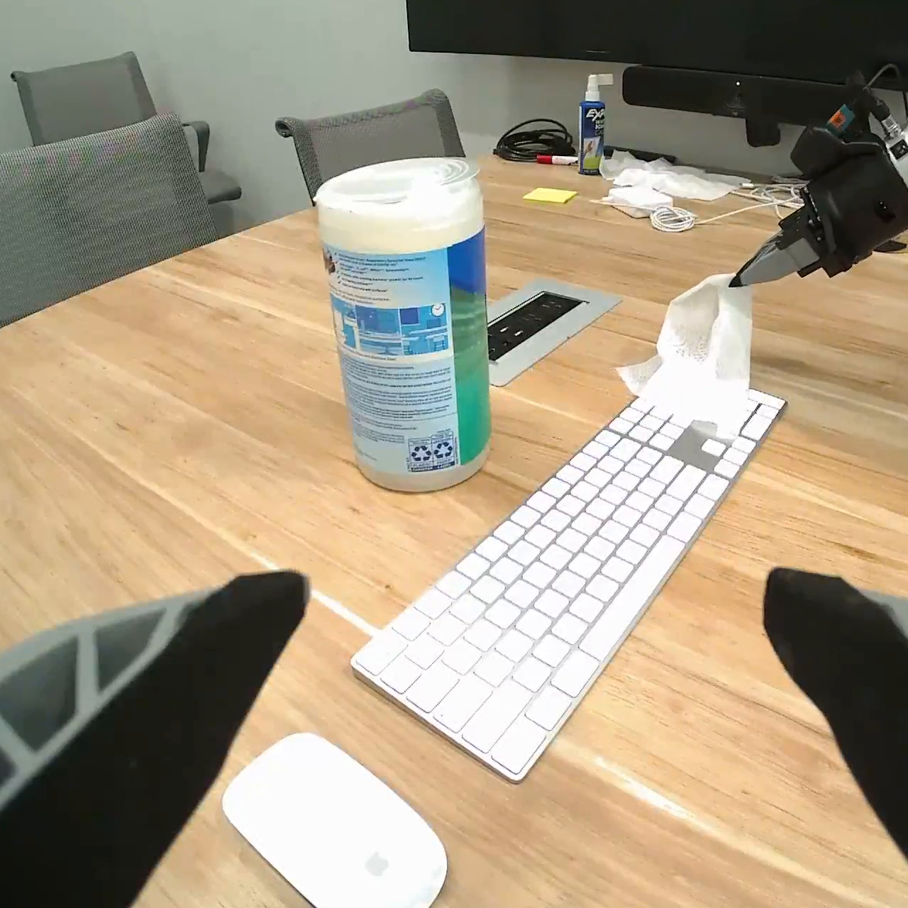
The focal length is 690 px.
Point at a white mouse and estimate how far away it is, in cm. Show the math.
Position in the image: (321, 821)
Endpoints: (292, 885), (385, 784)
Size in pixels = sqrt((385 - 292)^2 + (885 - 784)^2) = 137 px
True size: about 5.7 cm
Depth = focal length * true size / size in pixels = 690 * 5.7 / 137 = 28.7 cm
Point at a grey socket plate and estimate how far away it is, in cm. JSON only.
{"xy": [599, 302], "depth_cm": 80.9}
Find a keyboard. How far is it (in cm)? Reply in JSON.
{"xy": [504, 645], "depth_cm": 38.1}
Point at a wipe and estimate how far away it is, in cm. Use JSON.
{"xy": [693, 376], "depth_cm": 61.5}
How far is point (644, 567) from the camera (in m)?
0.43
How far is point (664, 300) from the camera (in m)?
0.81
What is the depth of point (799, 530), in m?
0.47
